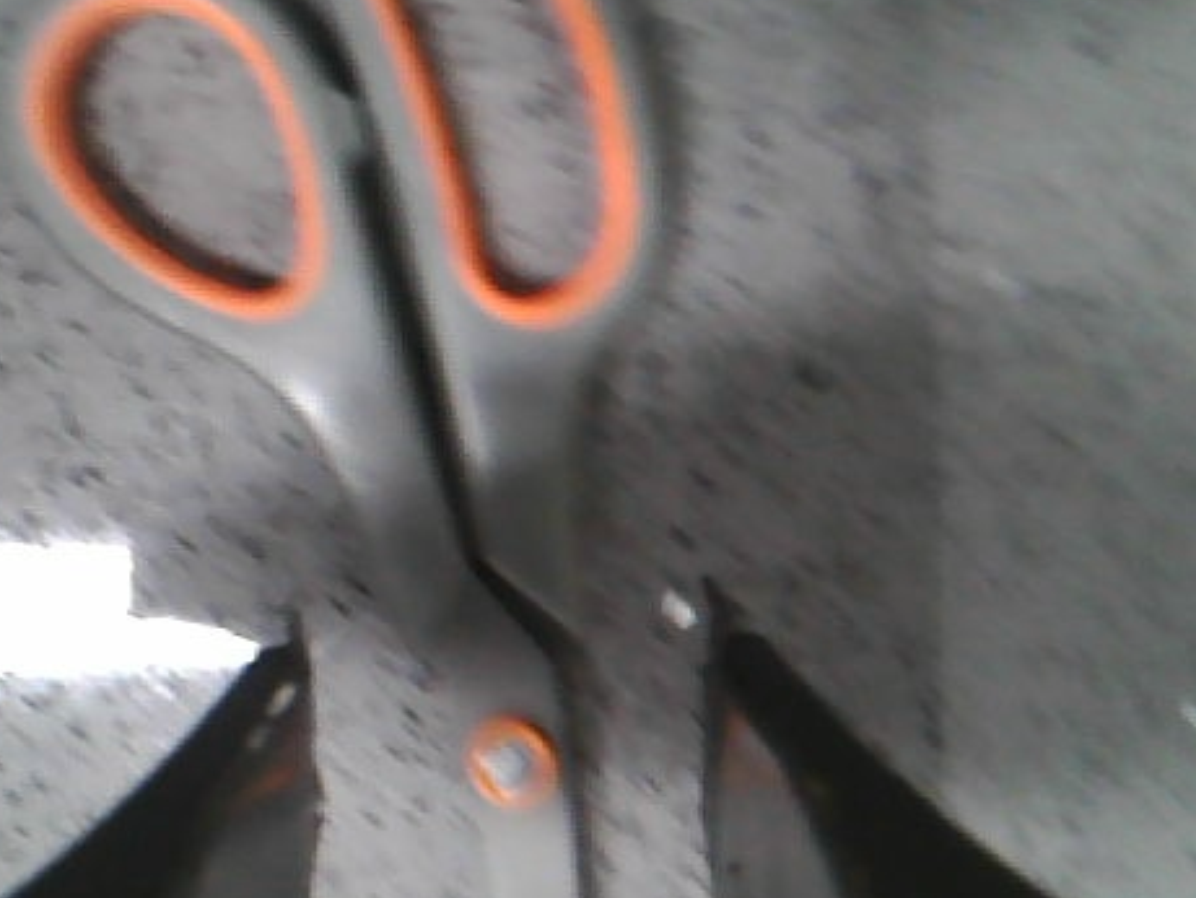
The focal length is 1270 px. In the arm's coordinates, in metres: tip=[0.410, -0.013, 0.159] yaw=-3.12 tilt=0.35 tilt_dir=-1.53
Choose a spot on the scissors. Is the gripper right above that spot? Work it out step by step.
Scissors: at (457, 465)
Going straight down, the gripper lands at: (517, 641)
Gap right in the picture ~ -0.007 m
Gap up in the picture ~ 0.022 m
Picture right, in the arm's axes = (cos(yaw), sin(yaw)) = (cos(-3.12), sin(-3.12)) = (-1.000, -0.022)
Picture up, in the arm's axes = (-sin(yaw), cos(yaw)) = (0.022, -1.000)
Move = gap right * picture right + gap up * picture up = -0.007 * (-1.000, -0.022) + 0.022 * (0.022, -1.000) = (0.007, -0.022) m
New position = tip + move = (0.410, -0.013) + (0.007, -0.022) = (0.417, -0.035) m
Distance to move = sqrt(0.007**2 + (-0.022)**2) = 0.023 m
Lined up (within 0.02 m)? 0.023 >= 0.02, so no
